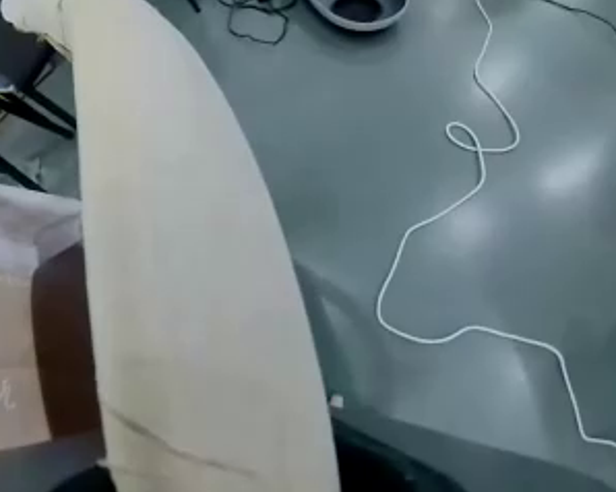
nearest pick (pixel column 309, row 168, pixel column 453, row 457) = Pixel column 453, row 457.
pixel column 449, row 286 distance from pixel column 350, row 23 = 77.7 cm.
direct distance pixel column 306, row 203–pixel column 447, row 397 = 55.5 cm.
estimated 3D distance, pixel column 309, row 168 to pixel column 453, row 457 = 76.7 cm.
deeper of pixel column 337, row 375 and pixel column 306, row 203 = Pixel column 306, row 203.
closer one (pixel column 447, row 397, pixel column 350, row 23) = Pixel column 447, row 397.
